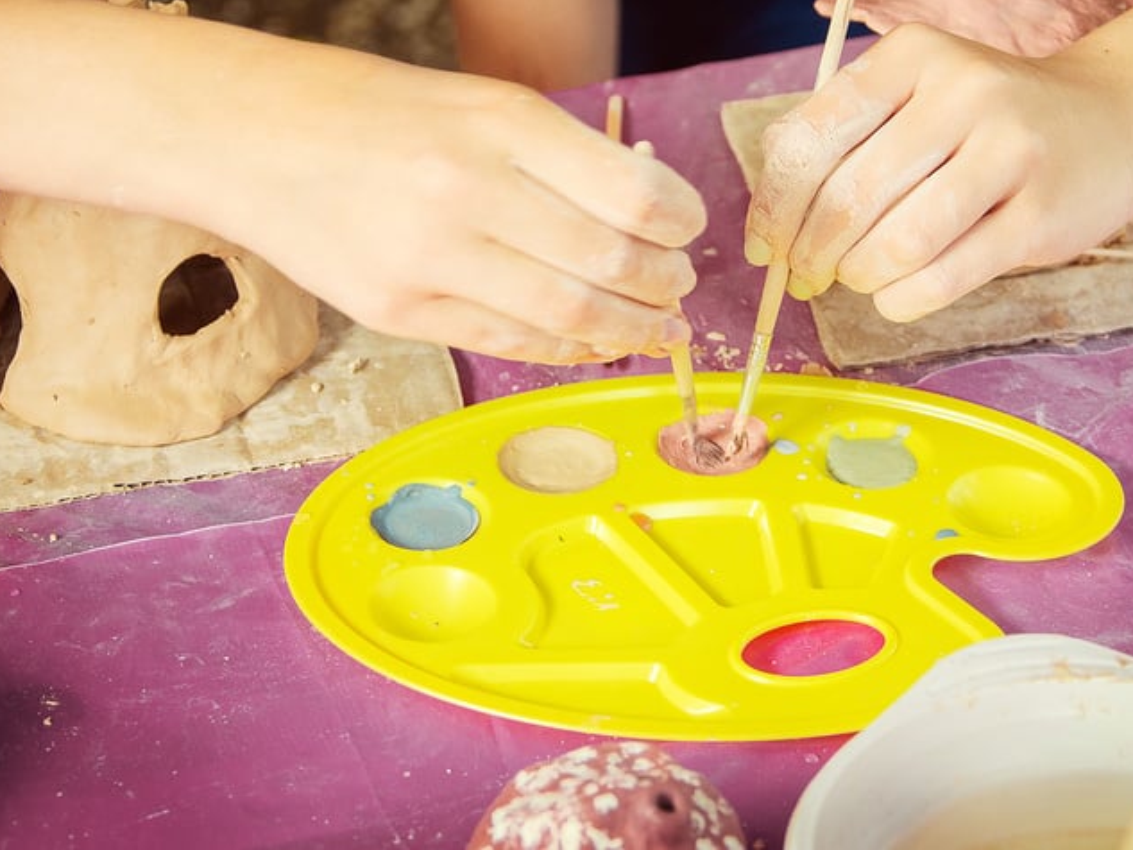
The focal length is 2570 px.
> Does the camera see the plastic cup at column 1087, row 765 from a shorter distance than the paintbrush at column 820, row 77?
Yes
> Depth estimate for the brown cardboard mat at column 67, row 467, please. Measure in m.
0.720 m
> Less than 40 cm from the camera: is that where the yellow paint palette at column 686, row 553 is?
No
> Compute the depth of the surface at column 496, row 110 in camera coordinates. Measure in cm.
65.1 cm
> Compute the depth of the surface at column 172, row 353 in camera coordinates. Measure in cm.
72.1 cm
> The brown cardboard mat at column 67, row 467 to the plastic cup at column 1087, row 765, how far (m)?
0.299 m
